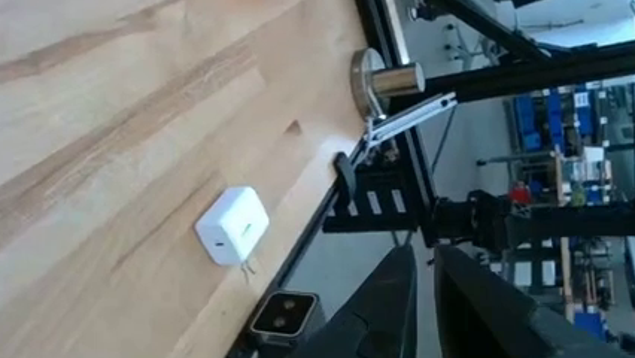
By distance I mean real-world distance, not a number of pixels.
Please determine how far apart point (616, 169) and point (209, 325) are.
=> 4.344 m
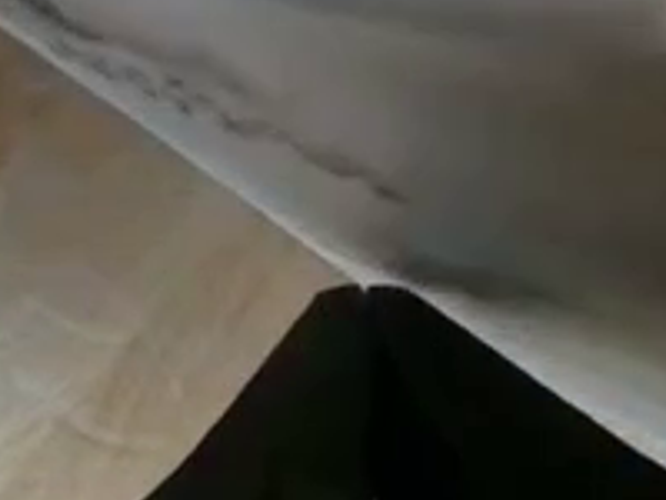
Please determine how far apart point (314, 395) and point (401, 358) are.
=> 0.011 m
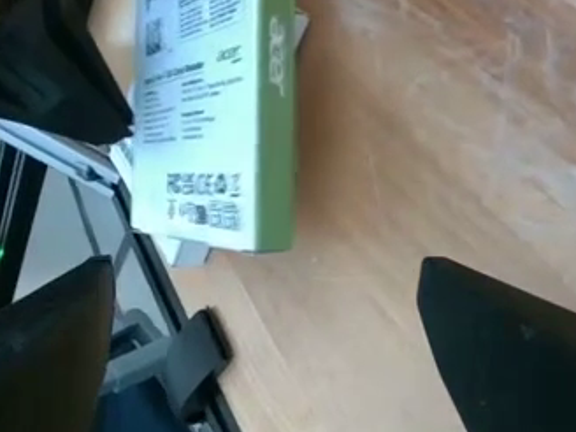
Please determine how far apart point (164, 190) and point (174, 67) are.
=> 0.045 m
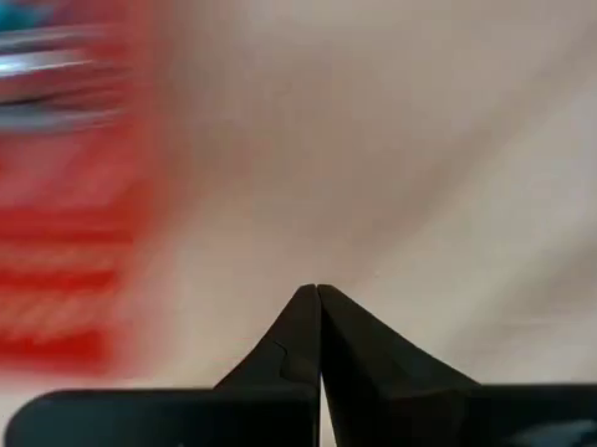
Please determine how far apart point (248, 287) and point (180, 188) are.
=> 0.041 m
